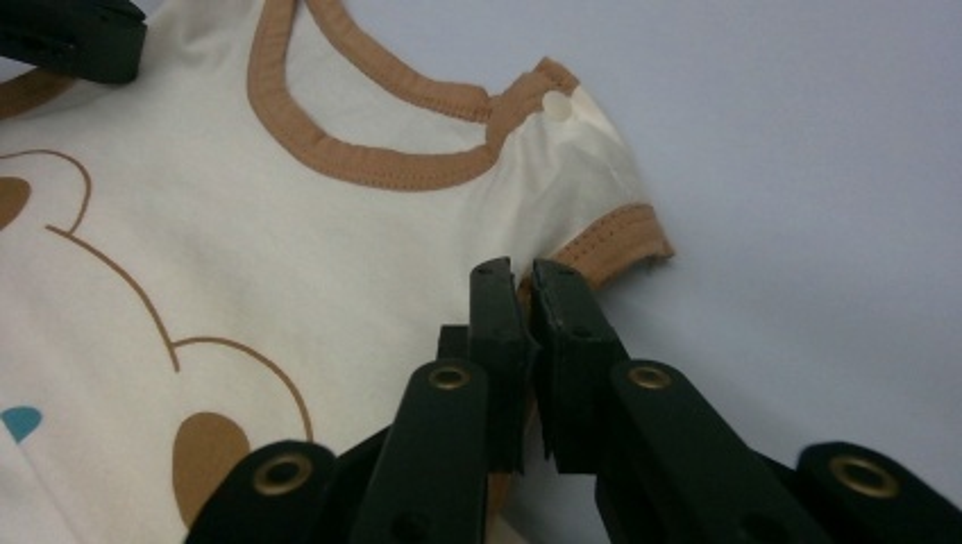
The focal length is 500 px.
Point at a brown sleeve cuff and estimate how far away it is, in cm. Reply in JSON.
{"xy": [613, 241], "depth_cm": 10.2}
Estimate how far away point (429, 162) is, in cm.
14.5
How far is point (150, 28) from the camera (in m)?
0.180
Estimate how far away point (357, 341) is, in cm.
9.9
